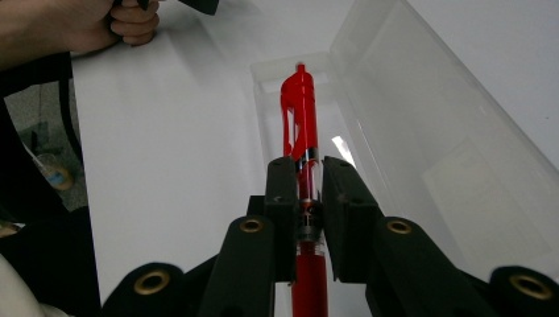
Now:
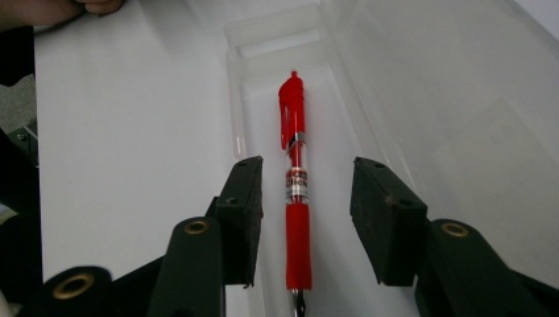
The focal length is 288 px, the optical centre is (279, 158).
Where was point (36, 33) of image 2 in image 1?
[73, 58]
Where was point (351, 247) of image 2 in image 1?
hidden
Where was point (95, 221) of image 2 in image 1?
[141, 224]
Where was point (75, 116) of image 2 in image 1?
[116, 134]
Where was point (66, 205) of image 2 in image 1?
[113, 210]
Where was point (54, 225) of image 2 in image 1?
[104, 226]
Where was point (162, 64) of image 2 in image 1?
[193, 92]
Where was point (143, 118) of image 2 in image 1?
[178, 138]
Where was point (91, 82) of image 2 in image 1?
[129, 104]
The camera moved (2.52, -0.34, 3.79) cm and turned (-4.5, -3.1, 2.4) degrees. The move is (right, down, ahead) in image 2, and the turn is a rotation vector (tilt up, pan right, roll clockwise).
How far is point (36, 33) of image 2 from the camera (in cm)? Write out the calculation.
Match in image 1: (73, 58)
Lens distortion: small
With the camera's turn undone = (73, 58) rotated by (4.5, 3.1, -2.4) degrees = (86, 45)
Parallax in x = 86 − 36 = 50 px
Pixels from centre = 86 − 279 = -193 px
Depth = (focal length × move right − pixels from centre × move ahead) / parallax = (288 × 2.52 − (-193) × 3.79) / 50 = (725.76 − (-731.47)) / 50 = 1457.23 / 50 = 29.1 cm
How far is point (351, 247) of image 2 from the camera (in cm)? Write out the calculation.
Match in image 1: hidden, so can't triangulate
Depth ≈ 13.6 cm
